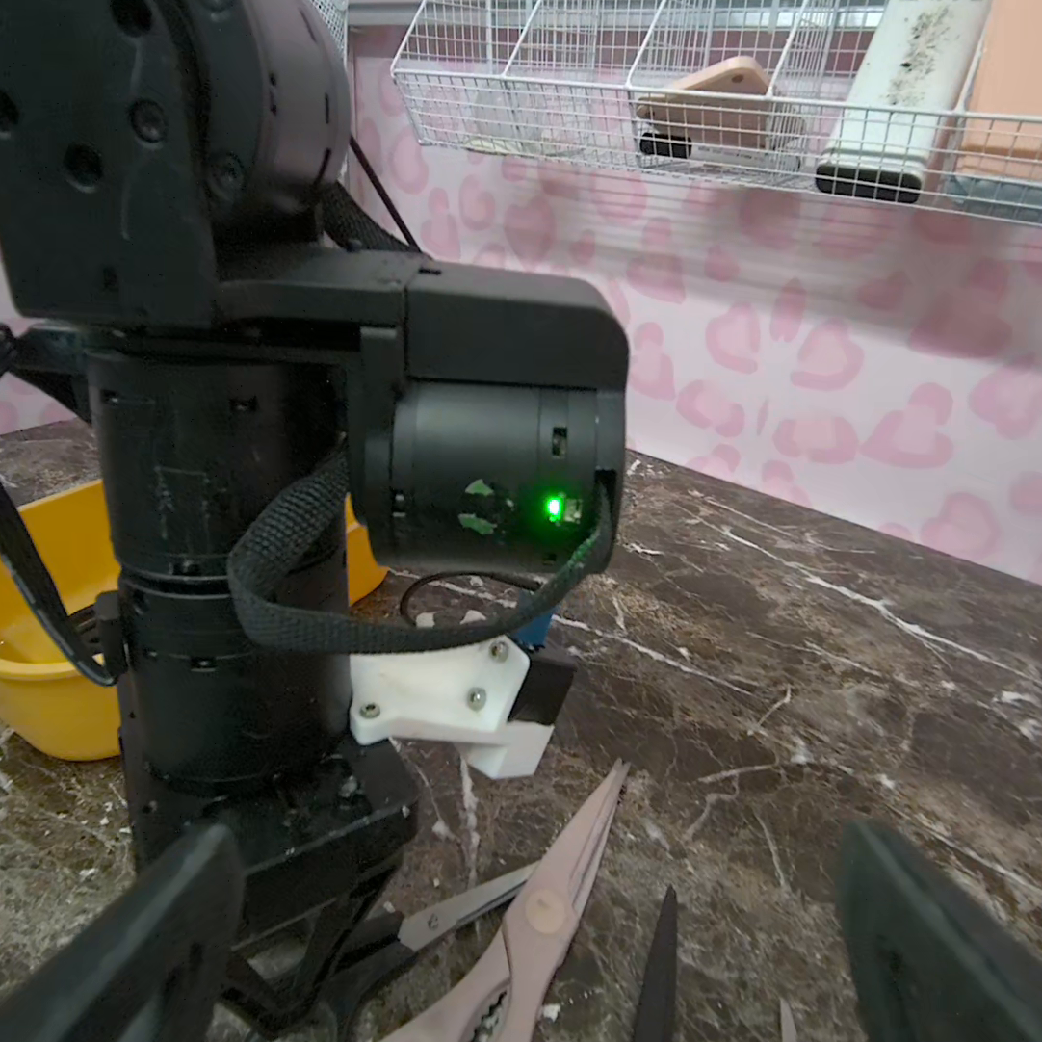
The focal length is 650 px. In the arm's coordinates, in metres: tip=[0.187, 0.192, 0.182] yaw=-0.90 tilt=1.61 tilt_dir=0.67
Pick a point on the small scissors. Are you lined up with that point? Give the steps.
Small scissors: at (473, 1029)
Spot straight below the gripper: below the image
Gap right in the image ≈ -0.011 m
Gap up in the image ≈ 0.069 m
Image right, in the arm's axes = (cos(yaw), sin(yaw)) = (cos(-0.90), sin(-0.90)) = (0.622, -0.783)
Image up, in the arm's axes = (-sin(yaw), cos(yaw)) = (0.783, 0.622)
Move = gap right × image right + gap up × image up = -0.011 × (0.622, -0.783) + 0.069 × (0.783, 0.622) = (0.047, 0.052) m
New position = tip + move = (0.187, 0.192) + (0.047, 0.052) = (0.234, 0.244) m
Distance to move = √(0.047² + 0.052²) = 0.070 m
Lined up (within 0.02 m)? 0.070 ≥ 0.02, so no
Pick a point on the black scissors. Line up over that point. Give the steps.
Black scissors: at (390, 941)
Spot straight below the gripper: below the image
Gap right in the image ≈ -0.044 m
Gap up in the image ≈ 0.095 m
Image right, in the arm's axes = (cos(yaw), sin(yaw)) = (cos(-0.90), sin(-0.90)) = (0.622, -0.783)
Image up, in the arm's axes = (-sin(yaw), cos(yaw)) = (0.783, 0.622)
Move = gap right × image right + gap up × image up = -0.044 × (0.622, -0.783) + 0.095 × (0.783, 0.622) = (0.047, 0.094) m
New position = tip + move = (0.187, 0.192) + (0.047, 0.094) = (0.234, 0.286) m
Distance to move = √(0.047² + 0.094²) = 0.105 m
Lined up to begin with (within 0.02 m)? 0.105 ≥ 0.02, so no
